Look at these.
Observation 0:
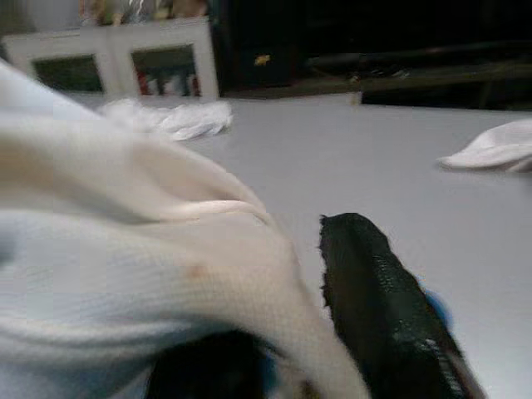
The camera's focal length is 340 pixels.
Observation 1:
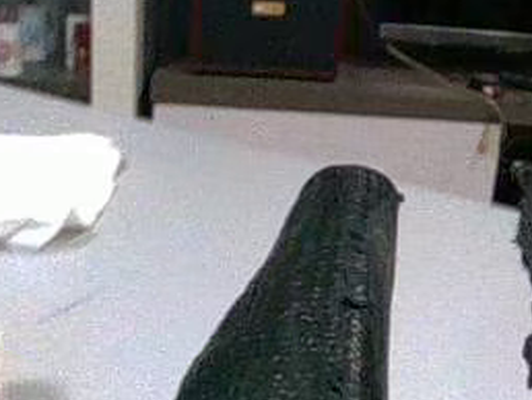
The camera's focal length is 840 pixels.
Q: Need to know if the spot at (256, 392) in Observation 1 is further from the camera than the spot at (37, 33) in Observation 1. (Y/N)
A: N
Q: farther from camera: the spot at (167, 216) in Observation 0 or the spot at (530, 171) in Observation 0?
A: spot at (530, 171) in Observation 0
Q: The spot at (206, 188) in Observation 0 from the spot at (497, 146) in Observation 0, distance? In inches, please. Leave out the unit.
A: 18.7
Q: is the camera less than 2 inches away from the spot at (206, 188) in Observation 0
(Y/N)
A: N
